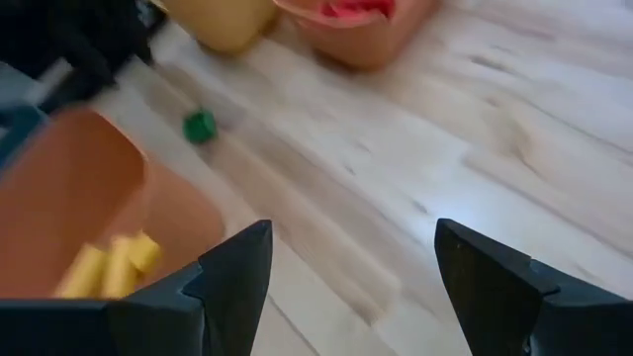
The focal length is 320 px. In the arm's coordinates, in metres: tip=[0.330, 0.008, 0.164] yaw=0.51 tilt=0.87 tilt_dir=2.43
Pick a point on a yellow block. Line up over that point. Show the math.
Yellow block: at (120, 276)
Where the gripper would land: (414, 289)
Gap right in the image ≈ -0.284 m
Gap up in the image ≈ 0.018 m
Image right, in the arm's axes = (cos(yaw), sin(yaw)) = (cos(0.51), sin(0.51)) = (0.873, 0.488)
Image up, in the arm's axes = (-sin(yaw), cos(yaw)) = (-0.488, 0.873)
Move = gap right × image right + gap up × image up = -0.284 × (0.873, 0.488) + 0.018 × (-0.488, 0.873) = (-0.257, -0.123) m
Goal = tip + move = (0.330, 0.008) + (-0.257, -0.123) = (0.073, -0.115) m
Length of the move = √((-0.257)² + (-0.123)²) = 0.285 m
Lined up before moving (within 0.02 m)? 0.285 ≥ 0.02, so no
